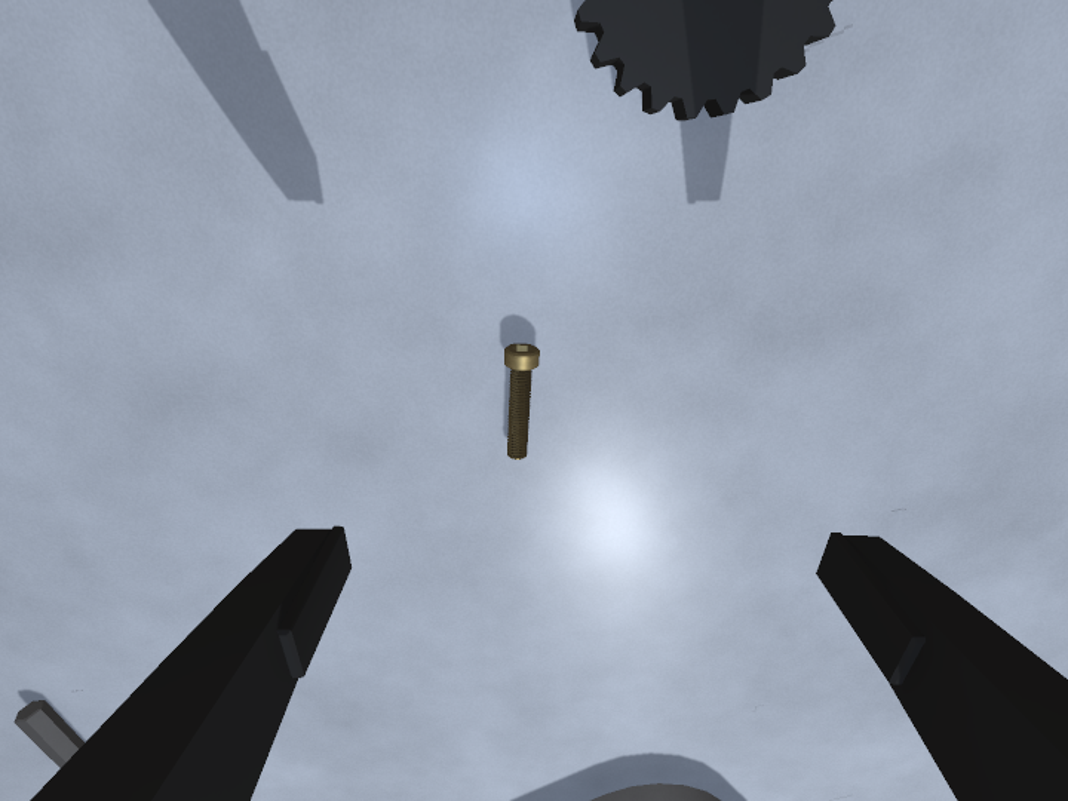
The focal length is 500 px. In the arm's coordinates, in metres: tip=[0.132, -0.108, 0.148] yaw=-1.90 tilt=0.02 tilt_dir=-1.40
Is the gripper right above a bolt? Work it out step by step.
Bolt: pixel (519, 395)
Spot straight below the gripper: (562, 396)
Offset right in the image ≈ -0.012 m
Offset up in the image ≈ 0.003 m
Image right, in the arm's axes = (cos(yaw), sin(yaw)) = (cos(-1.90), sin(-1.90)) = (-0.323, -0.946)
Image up, in the arm's axes = (-sin(yaw), cos(yaw)) = (0.946, -0.323)
Move = offset right × image right + offset up × image up = -0.012 × (-0.323, -0.946) + 0.003 × (0.946, -0.323) = (0.007, 0.010) m
Target = tip + move = (0.132, -0.108) + (0.007, 0.010) = (0.139, -0.098) m
Distance to move = √(0.007² + 0.010²) = 0.012 m
Lined up (within 0.02 m)? 0.012 < 0.02, so yes
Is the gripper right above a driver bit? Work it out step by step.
Driver bit: pixel (49, 732)
Spot straight below the gripper: (562, 396)
Offset right in the image ≈ -0.195 m
Offset up in the image ≈ -0.146 m
Image right, in the arm's axes = (cos(yaw), sin(yaw)) = (cos(-1.90), sin(-1.90)) = (-0.323, -0.946)
Image up, in the arm's axes = (-sin(yaw), cos(yaw)) = (0.946, -0.323)
Move = offset right × image right + offset up × image up = -0.195 × (-0.323, -0.946) + (-0.146) × (0.946, -0.323) = (-0.075, 0.232) m
Target = tip + move = (0.132, -0.108) + (-0.075, 0.232) = (0.057, 0.124) m
Distance to move = √((-0.075)² + 0.232²) = 0.244 m
Lined up (within 0.02 m)? 0.244 ≥ 0.02, so no
